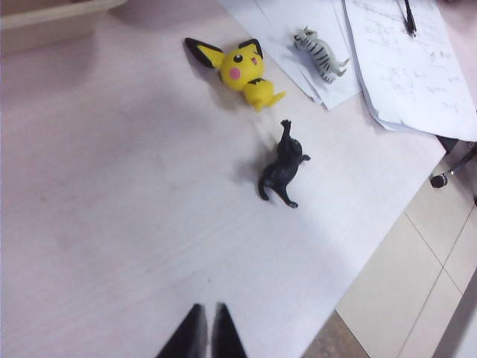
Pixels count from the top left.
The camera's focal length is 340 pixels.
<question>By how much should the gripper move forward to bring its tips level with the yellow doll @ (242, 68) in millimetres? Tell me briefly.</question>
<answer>189 millimetres in the pointing direction.</answer>
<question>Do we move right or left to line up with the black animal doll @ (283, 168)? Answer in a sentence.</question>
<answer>For the black animal doll @ (283, 168), it's right.</answer>
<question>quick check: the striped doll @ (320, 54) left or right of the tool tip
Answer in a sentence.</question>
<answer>I'm going with right.</answer>
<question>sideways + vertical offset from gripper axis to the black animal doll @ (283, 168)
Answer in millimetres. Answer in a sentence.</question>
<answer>To line the gripper up with the black animal doll @ (283, 168) in its own frame, it should move 35 millimetres to the right and 29 millimetres down.</answer>
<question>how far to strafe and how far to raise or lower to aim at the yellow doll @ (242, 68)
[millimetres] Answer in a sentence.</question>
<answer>Slide 6 millimetres to the right and 31 millimetres up.</answer>
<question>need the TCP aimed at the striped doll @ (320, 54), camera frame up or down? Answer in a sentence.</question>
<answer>Go up to aim at the striped doll @ (320, 54).</answer>
